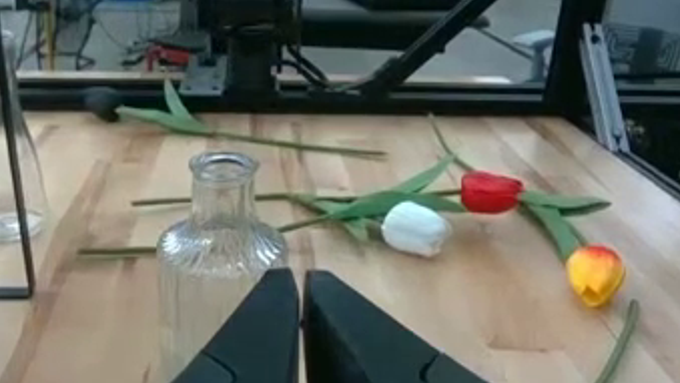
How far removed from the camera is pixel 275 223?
47.1cm

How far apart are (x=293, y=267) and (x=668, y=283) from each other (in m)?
0.238

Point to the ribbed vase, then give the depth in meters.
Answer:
[221,227], 0.267 meters

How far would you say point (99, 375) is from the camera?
1.041ft

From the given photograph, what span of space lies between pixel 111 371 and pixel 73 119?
1.255 ft

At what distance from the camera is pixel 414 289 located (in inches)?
16.28

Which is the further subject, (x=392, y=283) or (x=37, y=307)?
(x=392, y=283)

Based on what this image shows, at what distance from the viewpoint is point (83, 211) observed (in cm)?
46.4

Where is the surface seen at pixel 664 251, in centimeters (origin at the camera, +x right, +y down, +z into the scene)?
(22.0, 4.1, 48.3)

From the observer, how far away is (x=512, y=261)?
454mm

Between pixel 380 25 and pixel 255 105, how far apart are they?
0.292 m

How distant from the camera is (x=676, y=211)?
1.777 ft

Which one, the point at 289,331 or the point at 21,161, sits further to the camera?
the point at 21,161

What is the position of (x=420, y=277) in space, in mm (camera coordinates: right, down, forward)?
(49, 55, 426)

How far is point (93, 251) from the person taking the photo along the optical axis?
1.355 feet

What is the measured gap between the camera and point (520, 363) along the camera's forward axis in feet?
1.187

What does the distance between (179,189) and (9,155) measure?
0.172 m

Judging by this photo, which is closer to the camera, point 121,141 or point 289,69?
point 121,141
